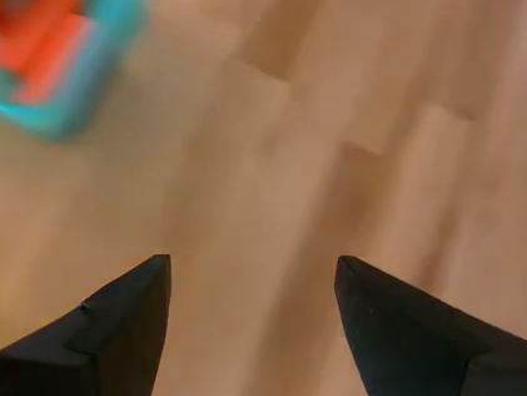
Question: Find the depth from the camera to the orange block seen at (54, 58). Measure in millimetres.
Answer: About 231 millimeters from the camera.

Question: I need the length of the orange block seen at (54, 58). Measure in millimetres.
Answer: 62 millimeters.

